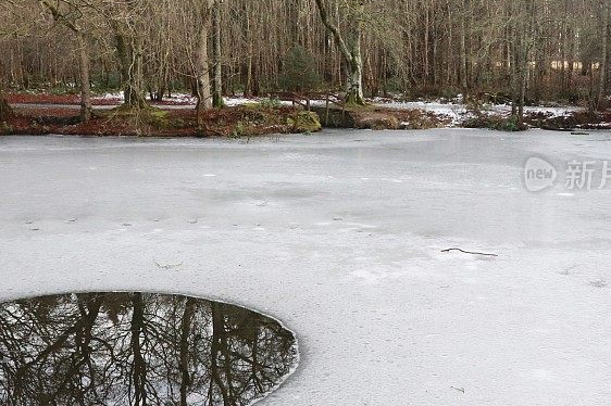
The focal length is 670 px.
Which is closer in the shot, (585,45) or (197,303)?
(197,303)

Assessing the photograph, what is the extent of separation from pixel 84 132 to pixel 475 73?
74.6ft

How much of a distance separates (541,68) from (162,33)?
73.5ft

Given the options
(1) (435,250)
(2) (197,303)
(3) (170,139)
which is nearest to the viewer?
(2) (197,303)

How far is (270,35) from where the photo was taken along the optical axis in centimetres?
3382

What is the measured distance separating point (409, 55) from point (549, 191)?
2307cm

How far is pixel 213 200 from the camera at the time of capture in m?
8.42

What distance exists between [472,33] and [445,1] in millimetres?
4118

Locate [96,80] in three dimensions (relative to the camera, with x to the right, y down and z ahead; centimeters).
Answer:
(-1123, -658, 3613)

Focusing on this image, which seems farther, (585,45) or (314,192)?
(585,45)

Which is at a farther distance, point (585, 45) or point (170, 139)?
point (585, 45)

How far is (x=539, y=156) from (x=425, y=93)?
18414 mm

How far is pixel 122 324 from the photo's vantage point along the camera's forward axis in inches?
168

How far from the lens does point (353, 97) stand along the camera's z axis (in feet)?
74.4

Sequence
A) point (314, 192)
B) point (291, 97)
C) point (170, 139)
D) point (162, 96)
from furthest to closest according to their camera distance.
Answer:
point (162, 96) > point (291, 97) > point (170, 139) > point (314, 192)

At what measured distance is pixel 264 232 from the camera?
6.66 m

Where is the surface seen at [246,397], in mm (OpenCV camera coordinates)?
(-286, 947, 3311)

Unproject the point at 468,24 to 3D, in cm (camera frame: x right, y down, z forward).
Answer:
(799, -880, 3231)

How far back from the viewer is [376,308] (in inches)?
178

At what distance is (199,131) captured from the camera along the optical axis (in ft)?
57.3

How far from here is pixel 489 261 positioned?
5624mm

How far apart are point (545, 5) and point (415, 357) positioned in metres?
29.9

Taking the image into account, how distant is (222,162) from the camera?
1221 cm
